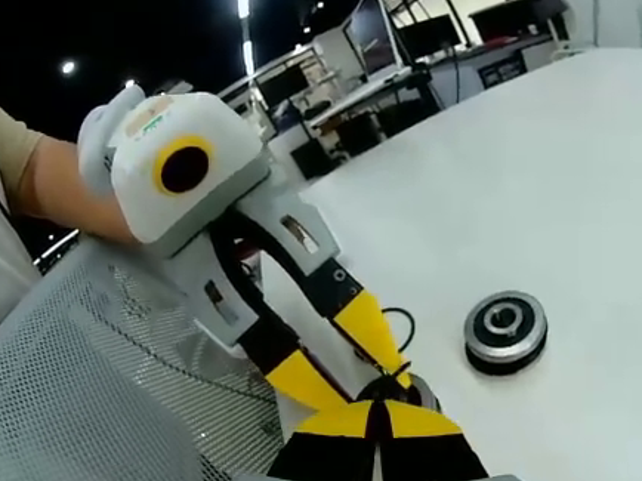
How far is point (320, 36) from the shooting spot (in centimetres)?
358.4

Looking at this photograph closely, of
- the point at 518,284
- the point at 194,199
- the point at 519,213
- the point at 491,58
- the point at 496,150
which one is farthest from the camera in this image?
the point at 491,58

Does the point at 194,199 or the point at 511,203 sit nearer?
the point at 194,199

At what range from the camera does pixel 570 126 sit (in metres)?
0.27

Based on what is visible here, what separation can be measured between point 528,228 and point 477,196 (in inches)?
3.04

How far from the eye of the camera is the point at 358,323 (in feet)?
0.44

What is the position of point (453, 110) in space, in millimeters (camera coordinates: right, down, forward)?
(261, -271, 560)

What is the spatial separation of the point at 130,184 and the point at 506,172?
305mm

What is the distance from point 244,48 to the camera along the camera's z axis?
330.5 cm

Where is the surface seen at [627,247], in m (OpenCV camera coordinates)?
(0.182, 0.004, 0.121)

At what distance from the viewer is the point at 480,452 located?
9.9 cm

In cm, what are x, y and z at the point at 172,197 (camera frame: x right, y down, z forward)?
(-6.8, -1.9, 13.0)

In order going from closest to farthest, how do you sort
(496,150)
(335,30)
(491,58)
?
(496,150) → (491,58) → (335,30)

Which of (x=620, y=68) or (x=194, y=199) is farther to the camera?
(x=620, y=68)

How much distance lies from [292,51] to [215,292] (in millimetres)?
4573

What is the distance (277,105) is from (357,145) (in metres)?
0.97

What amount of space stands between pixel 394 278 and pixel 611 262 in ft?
0.51

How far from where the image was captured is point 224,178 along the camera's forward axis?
14.0 centimetres

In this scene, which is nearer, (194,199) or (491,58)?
(194,199)

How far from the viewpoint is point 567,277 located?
138 millimetres

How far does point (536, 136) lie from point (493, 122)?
0.12 meters

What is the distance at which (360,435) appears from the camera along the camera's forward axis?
77 mm

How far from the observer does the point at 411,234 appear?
0.27 meters
